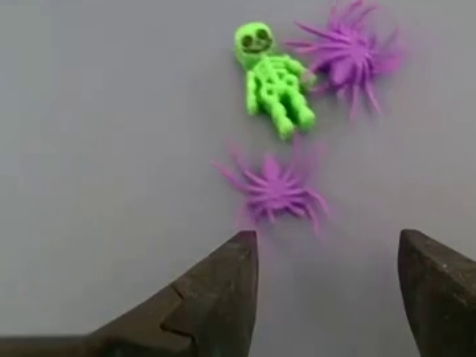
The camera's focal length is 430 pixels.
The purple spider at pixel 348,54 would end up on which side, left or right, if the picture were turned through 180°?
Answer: left
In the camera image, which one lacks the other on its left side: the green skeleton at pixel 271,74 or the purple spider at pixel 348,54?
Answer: the green skeleton
